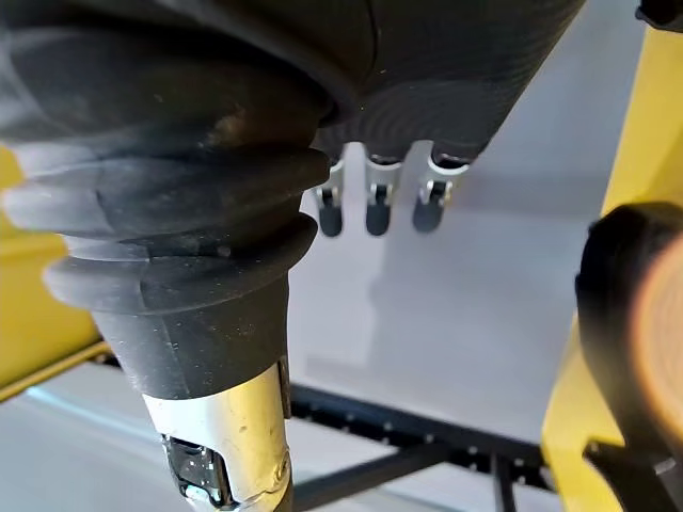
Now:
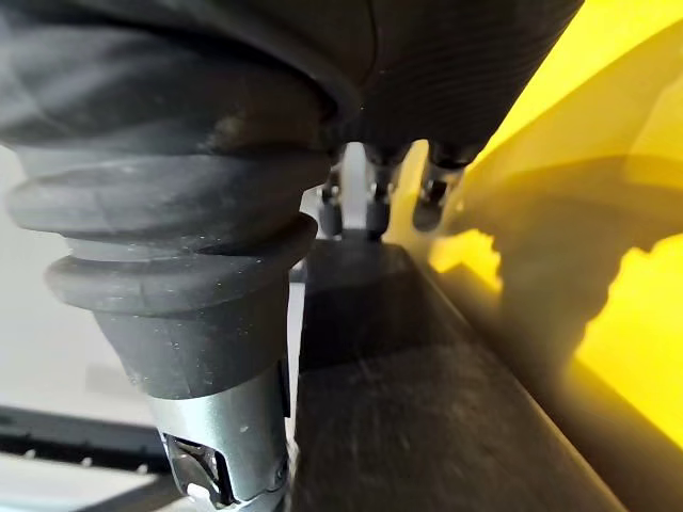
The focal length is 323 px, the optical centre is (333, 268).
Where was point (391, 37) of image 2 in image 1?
on the gripper
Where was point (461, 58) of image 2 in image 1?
on the gripper
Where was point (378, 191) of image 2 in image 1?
on the gripper
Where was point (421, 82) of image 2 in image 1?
on the gripper
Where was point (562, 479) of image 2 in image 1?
out of view
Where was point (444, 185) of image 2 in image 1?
on the gripper
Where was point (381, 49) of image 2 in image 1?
on the gripper
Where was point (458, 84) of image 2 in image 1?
on the gripper
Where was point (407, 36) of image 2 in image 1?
on the gripper
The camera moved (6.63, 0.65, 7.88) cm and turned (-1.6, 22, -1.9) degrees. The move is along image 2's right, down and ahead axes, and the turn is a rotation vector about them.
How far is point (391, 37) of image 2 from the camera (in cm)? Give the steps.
Match in image 1: it moves with the camera, so can't triangulate
Depth by eye ≈ 6.1 cm
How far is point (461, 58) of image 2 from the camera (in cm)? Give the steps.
Match in image 1: it moves with the camera, so can't triangulate
Depth by eye ≈ 7.1 cm
